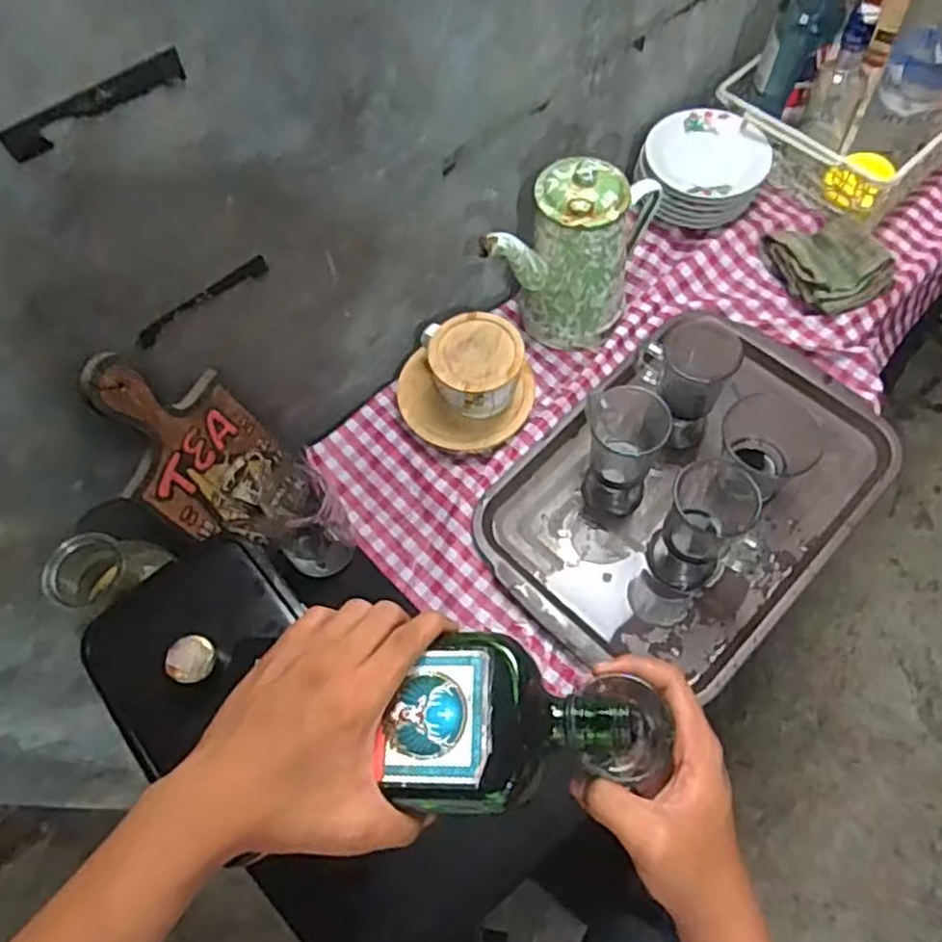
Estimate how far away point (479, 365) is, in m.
0.757
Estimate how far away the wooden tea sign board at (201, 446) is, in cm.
68.6
